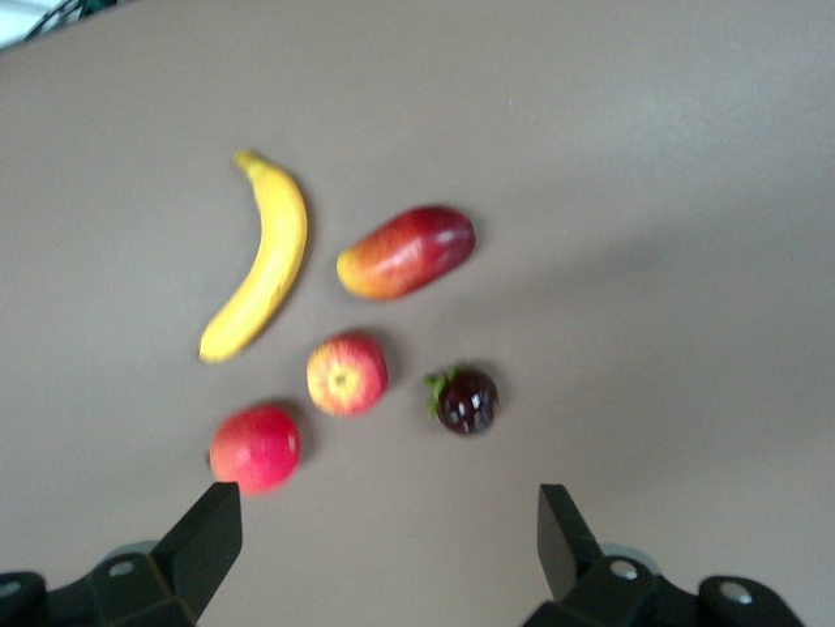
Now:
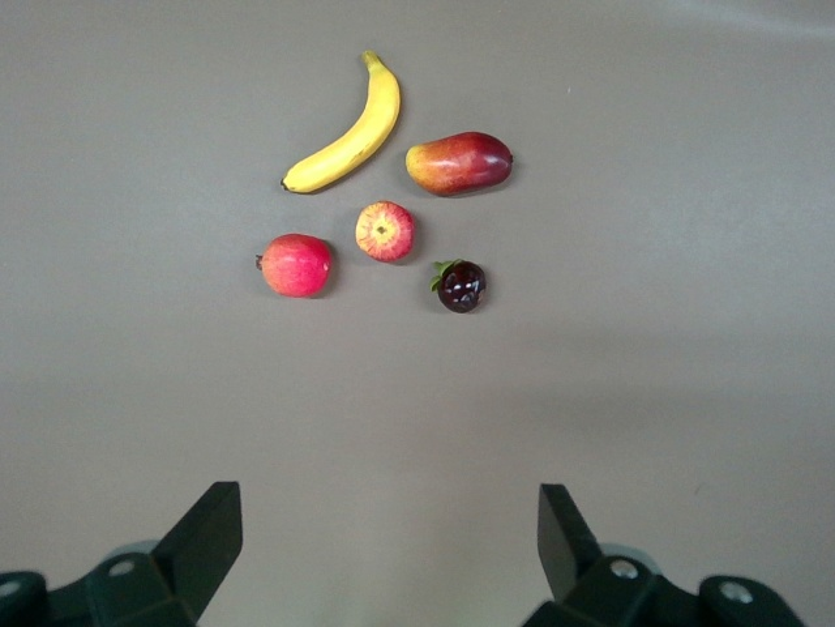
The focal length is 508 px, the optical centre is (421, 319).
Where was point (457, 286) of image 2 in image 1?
[461, 407]
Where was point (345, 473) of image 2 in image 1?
out of view
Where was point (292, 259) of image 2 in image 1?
[247, 453]
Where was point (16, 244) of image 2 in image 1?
out of view
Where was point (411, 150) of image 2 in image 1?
[340, 262]
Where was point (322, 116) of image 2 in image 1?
[217, 252]
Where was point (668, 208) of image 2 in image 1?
[689, 203]
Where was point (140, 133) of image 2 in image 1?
[8, 353]
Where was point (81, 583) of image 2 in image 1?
on the gripper
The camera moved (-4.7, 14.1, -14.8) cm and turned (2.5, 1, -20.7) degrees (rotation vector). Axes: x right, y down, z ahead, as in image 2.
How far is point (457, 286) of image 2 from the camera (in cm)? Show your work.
In image 1: (461, 407)
Lens distortion: small
Corrected for the turn = (461, 407) rotated by (-2.5, -1, 20.7) degrees = (415, 436)
Parallax in y = 436 − 286 = 150 px
Pixels from centre = 436 − 319 = 117 px
Depth = (focal length × move down − pixels from centre × move ahead) / parallax = (508 × 14.1 − 117 × (-14.8)) / 150 = (7162.8 − (-1731.6)) / 150 = 8894.4 / 150 = 59.3 cm
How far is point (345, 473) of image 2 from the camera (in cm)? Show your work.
In image 1: out of view, so can't triangulate
Depth ≈ 67.2 cm
